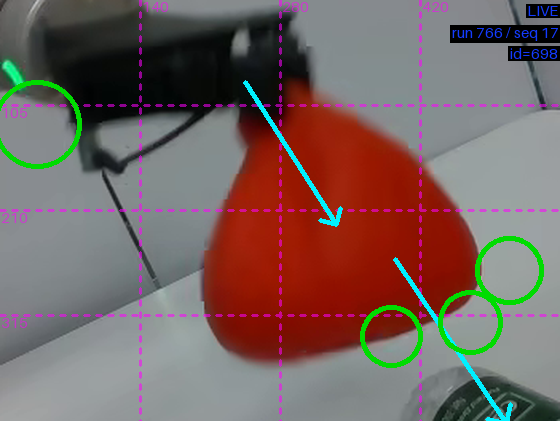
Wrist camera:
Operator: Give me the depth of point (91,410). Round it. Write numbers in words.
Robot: sixty-seven centimetres
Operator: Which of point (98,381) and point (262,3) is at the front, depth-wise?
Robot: point (98,381)
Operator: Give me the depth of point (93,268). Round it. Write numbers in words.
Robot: eighty-four centimetres
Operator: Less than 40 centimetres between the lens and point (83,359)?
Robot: no
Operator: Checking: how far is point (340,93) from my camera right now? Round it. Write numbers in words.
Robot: eighty-six centimetres
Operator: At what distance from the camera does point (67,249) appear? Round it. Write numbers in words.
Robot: eighty-three centimetres
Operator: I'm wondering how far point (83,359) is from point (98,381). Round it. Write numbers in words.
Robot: six centimetres
